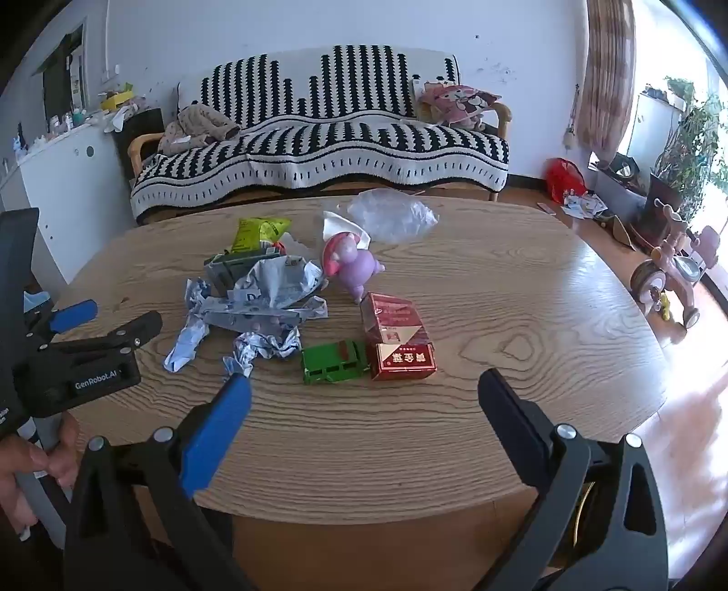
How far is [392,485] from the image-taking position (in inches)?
7.18

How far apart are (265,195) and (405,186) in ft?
1.738

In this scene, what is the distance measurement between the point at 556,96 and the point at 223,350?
8.061 feet

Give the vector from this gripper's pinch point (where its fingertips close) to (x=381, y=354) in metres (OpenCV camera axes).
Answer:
(0.013, 0.012, 0.103)

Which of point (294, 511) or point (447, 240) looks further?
point (447, 240)

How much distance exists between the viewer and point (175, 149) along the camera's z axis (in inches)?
36.61

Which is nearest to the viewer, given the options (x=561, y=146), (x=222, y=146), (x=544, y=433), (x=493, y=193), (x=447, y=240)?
(x=544, y=433)

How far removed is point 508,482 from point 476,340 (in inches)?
6.12

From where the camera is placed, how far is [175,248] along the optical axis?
17.02 inches

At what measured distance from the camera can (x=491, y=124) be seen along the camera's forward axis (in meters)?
1.046

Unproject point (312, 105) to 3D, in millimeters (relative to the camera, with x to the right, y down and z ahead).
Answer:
(-272, -990, 1168)

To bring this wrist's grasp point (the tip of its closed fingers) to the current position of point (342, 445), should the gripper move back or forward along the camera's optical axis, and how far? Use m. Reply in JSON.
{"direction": "forward", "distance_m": 0.079}

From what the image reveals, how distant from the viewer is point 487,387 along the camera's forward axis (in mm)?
99

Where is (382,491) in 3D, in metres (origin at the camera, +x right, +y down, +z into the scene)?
(0.014, 0.151, 0.179)

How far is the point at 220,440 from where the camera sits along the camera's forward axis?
2.99 inches

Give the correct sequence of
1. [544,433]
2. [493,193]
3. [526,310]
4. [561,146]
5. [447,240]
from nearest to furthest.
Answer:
[544,433] < [526,310] < [447,240] < [493,193] < [561,146]

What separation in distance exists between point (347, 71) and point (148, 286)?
1413mm

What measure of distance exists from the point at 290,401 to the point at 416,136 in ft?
3.310

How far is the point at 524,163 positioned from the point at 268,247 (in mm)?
2151

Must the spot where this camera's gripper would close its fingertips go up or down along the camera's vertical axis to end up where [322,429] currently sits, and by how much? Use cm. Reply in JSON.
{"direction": "down", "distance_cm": 7.7}

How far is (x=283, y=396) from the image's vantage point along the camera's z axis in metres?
0.240

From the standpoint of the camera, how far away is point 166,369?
0.228 metres

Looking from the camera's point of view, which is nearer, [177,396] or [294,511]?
[294,511]

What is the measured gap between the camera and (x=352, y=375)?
0.828ft

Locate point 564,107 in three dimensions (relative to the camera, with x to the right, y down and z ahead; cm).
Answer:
(154.0, -146.6, 134.6)

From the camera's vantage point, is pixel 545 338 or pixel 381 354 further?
pixel 545 338

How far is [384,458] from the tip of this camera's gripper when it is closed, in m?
0.119
